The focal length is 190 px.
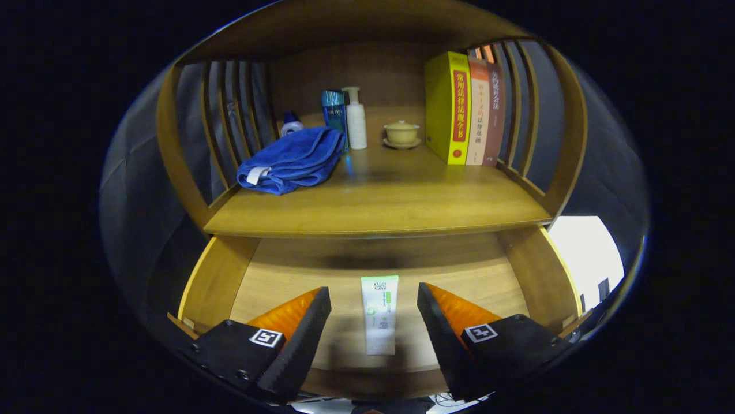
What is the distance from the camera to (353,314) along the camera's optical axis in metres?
0.235

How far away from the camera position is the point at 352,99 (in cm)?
46.2

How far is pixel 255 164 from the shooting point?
1.022 ft

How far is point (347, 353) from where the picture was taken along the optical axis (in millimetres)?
179

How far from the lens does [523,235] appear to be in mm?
239

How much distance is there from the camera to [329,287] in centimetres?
28.1

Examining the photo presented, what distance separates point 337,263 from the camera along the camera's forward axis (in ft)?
1.070

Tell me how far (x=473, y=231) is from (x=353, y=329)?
223 millimetres

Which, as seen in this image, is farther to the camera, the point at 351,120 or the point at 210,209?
the point at 351,120

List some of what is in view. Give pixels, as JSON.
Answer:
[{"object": "tube", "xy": [379, 314]}, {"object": "open drawer", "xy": [213, 282]}]

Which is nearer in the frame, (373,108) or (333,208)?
(333,208)

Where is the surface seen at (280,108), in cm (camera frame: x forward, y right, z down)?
(48.7, -28.4, -36.8)

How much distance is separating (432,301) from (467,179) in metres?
0.270

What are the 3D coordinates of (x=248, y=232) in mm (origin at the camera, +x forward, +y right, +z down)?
(224, -165, 39)

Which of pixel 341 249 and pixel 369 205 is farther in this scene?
pixel 341 249

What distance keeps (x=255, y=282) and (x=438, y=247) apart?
361 millimetres

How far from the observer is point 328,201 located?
0.886ft

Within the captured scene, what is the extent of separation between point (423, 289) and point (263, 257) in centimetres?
34.0
